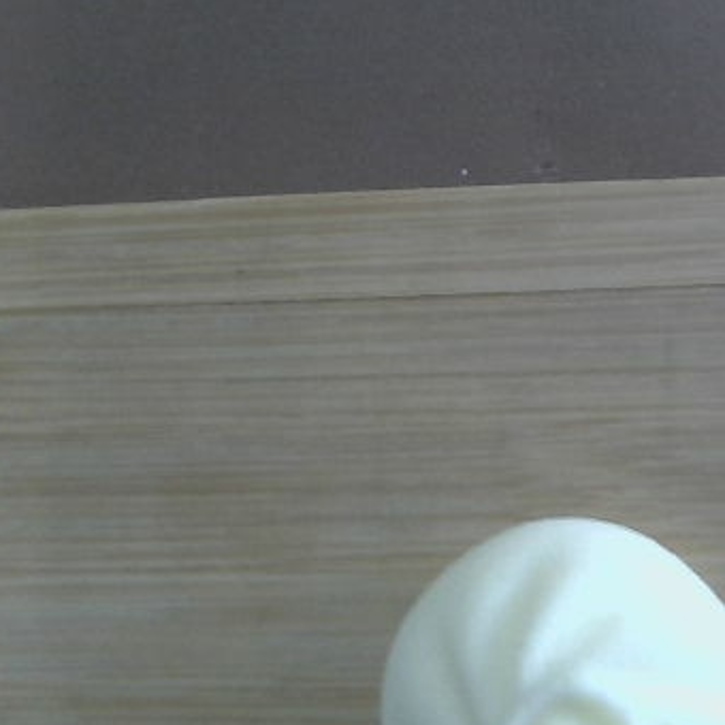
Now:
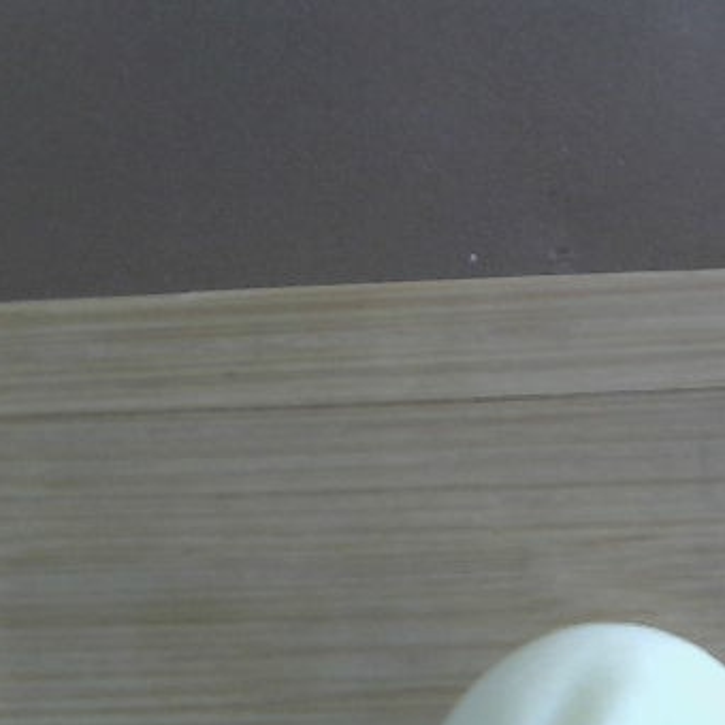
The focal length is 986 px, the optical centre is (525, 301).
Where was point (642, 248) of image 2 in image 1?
[621, 163]
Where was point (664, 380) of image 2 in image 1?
[633, 279]
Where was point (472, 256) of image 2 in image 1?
[463, 170]
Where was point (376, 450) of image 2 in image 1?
[370, 341]
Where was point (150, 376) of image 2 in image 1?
[168, 273]
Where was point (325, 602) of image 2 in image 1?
[323, 476]
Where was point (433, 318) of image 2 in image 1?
[423, 222]
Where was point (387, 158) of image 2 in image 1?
[385, 81]
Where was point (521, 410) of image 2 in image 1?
[502, 305]
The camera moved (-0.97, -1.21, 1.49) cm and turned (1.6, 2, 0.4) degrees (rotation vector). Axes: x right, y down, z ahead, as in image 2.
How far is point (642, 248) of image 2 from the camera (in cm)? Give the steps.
Same point in image 1: (621, 163)
Lens distortion: small
Without the rotation = (621, 163) rotated by (-1.6, -2, -0.4) degrees = (585, 191)
Disparity in x = 585 - 642 = -57 px
Pixels from centre = 585 - 525 = 60 px
Depth = (focal length * move right - pixels from centre * move ahead) / disparity = (986 * (-0.97) - 60 * 1.49) / (-57) = (-956.42 - 89.4) / (-57) = -1045.82 / (-57) = 18.3 cm
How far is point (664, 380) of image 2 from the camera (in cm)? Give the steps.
Same point in image 1: (633, 279)
Lens distortion: small
Without the rotation = (633, 279) rotated by (-1.6, -2, -0.4) degrees = (598, 306)
Disparity in y = 306 - 380 = -74 px
Pixels from centre = 306 - 301 = 5 px
Depth = (focal length * move down - pixels from centre * move ahead) / disparity = (986 * (-1.21) - 5 * 1.49) / (-74) = (-1193.06 - 7.45) / (-74) = -1200.51 / (-74) = 16.2 cm
